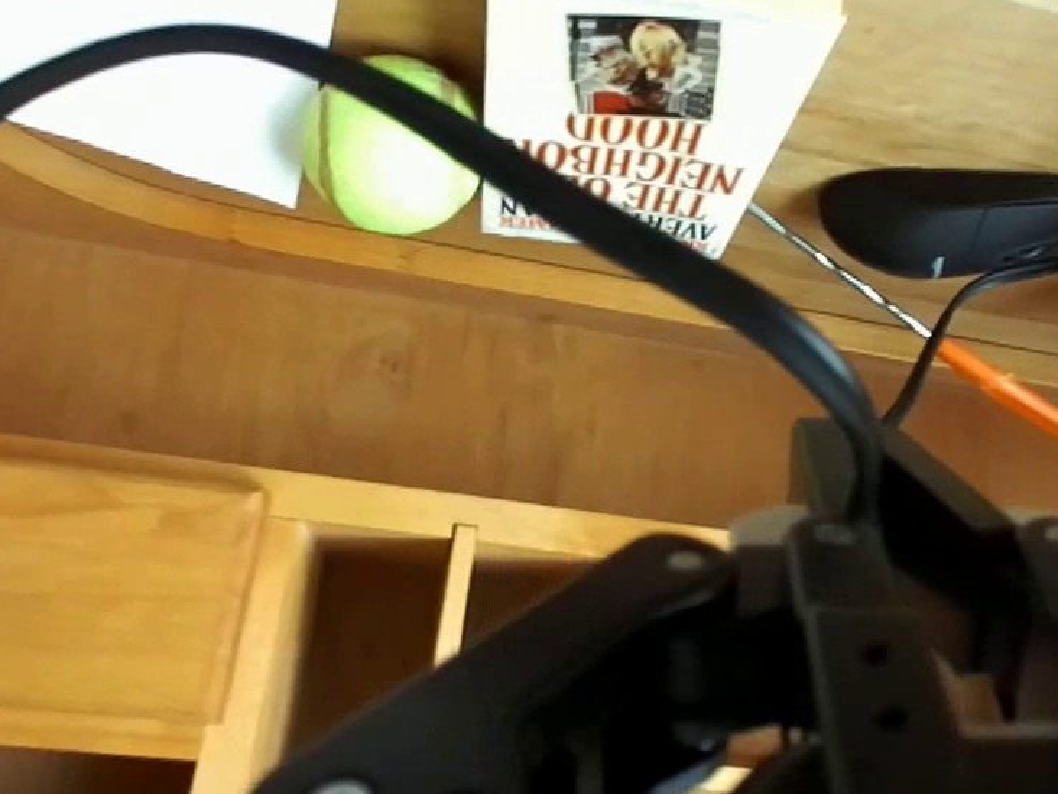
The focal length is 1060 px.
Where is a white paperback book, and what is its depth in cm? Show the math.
Pixel: (646, 81)
Endpoints: (485, 90), (784, 137)
Span in the image = √((784 - 485)² + (137 - 90)²) = 303 px
True span ≈ 10.3 cm
Depth = focal length × true span / span in the image = 1060 × 10.3 / 303 = 36.0 cm
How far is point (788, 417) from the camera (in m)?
0.585
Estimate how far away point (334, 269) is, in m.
0.537
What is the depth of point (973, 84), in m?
0.364
